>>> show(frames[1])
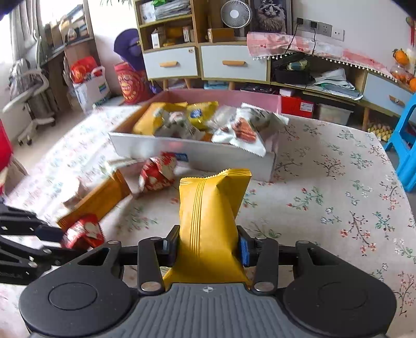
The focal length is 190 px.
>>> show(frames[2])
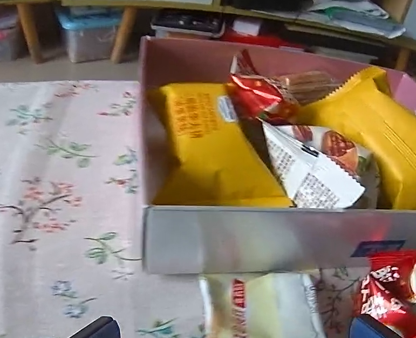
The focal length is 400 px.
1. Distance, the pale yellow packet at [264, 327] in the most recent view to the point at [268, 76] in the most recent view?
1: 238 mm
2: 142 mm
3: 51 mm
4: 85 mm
1
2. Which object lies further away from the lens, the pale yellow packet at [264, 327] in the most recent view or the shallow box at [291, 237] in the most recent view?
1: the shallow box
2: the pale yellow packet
1
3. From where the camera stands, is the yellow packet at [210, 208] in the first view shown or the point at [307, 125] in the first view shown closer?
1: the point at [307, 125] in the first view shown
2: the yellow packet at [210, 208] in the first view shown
2
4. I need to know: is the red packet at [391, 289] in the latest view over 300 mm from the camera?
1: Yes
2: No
2
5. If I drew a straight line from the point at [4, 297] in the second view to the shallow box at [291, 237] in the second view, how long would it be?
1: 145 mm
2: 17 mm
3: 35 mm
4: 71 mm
1
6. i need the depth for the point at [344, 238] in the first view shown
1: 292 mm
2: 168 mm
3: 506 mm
2
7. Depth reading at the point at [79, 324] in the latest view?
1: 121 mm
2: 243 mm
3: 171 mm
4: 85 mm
3
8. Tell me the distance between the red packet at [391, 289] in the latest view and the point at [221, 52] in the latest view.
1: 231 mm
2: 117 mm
1
